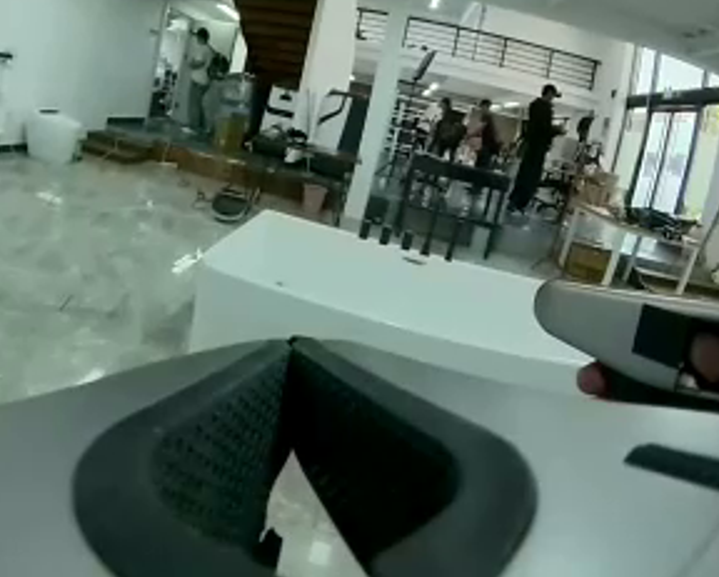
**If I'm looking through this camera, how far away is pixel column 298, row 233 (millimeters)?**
1780mm

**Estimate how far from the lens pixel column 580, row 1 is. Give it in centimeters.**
327.6cm

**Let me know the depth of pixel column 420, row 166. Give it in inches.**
158.4in

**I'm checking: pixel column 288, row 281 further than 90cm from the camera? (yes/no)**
yes

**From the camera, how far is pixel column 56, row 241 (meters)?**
1.949m

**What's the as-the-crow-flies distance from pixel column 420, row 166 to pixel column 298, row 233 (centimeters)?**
266.5cm

